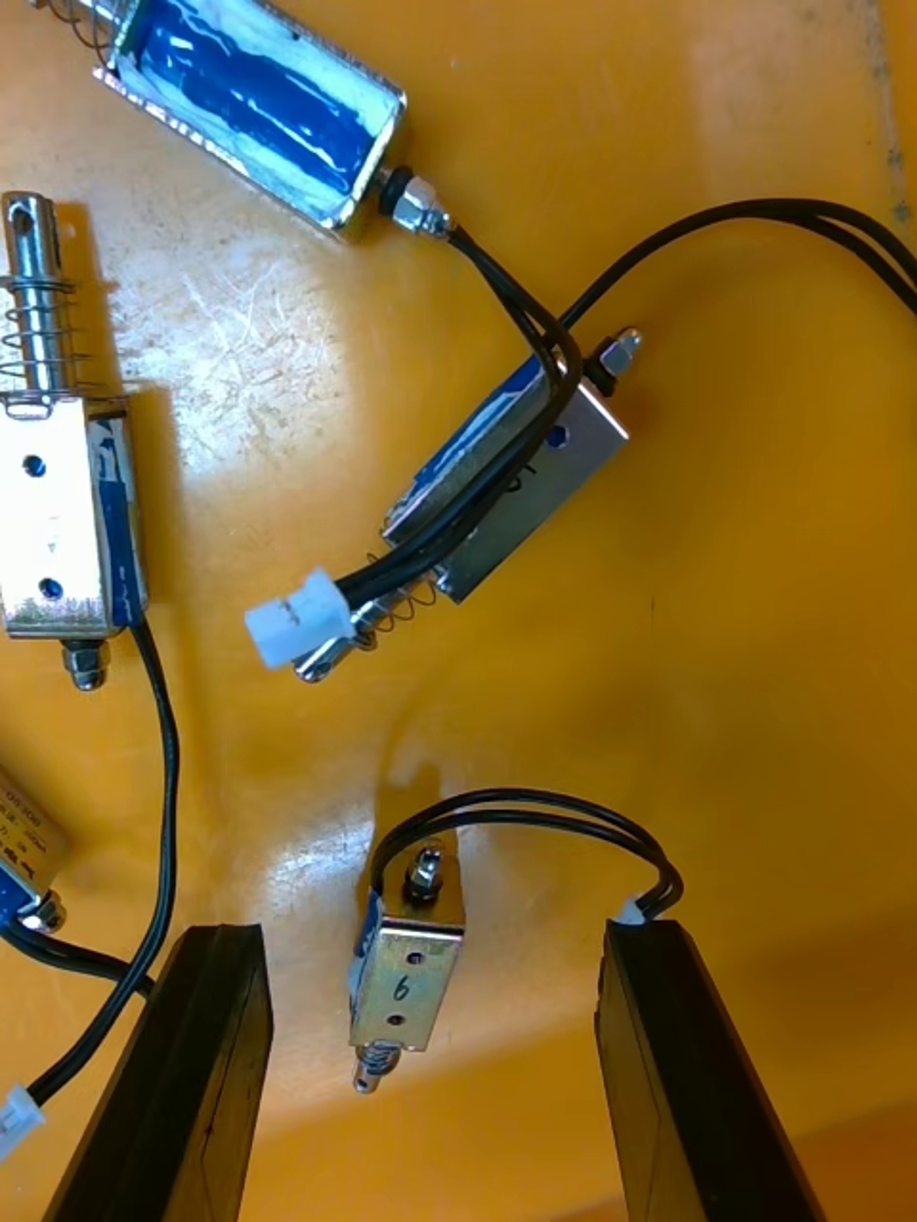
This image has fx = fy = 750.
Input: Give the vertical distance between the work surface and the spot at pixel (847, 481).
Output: 0.000 meters
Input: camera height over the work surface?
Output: 0.105 meters
